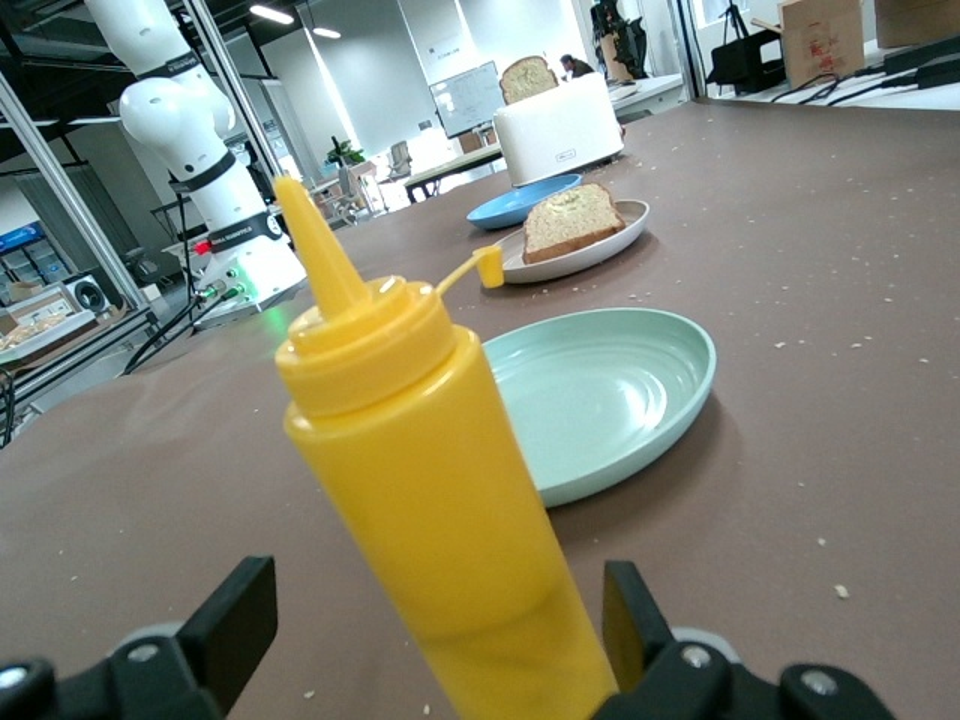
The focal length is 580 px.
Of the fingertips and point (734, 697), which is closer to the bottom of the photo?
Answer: point (734, 697)
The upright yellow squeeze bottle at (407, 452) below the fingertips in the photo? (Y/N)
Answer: N
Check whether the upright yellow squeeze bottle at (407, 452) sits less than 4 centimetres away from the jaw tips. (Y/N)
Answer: N
